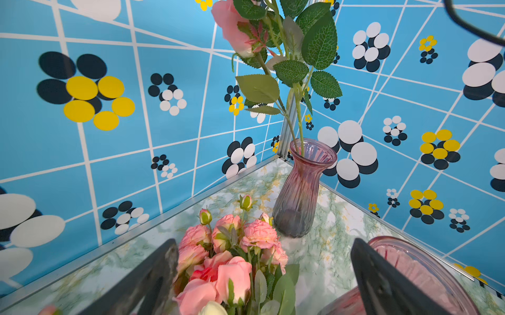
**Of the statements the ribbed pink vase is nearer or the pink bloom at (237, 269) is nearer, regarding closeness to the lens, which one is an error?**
the ribbed pink vase is nearer

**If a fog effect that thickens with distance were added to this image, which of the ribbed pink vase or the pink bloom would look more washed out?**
the ribbed pink vase

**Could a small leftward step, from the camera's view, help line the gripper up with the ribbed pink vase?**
no

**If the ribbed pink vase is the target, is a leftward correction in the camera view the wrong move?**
yes

